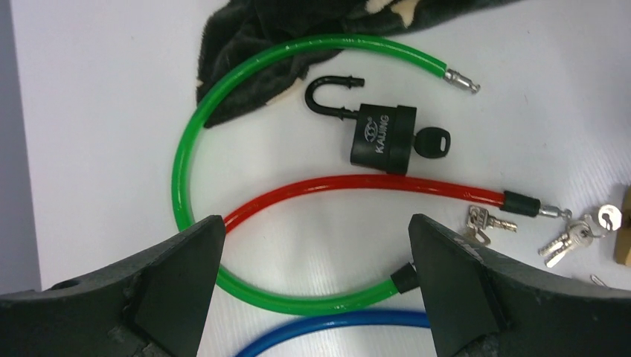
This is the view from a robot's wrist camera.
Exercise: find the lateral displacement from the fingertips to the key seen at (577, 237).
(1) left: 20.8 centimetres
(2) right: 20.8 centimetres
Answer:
2
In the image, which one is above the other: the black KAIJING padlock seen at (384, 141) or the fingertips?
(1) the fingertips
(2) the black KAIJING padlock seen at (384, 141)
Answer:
2
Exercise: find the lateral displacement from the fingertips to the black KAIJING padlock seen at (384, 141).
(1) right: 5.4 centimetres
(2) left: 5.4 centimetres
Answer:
1
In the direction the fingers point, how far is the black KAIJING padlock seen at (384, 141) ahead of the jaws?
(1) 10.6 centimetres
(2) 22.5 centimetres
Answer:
1
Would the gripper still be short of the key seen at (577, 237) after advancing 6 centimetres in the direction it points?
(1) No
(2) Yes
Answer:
1
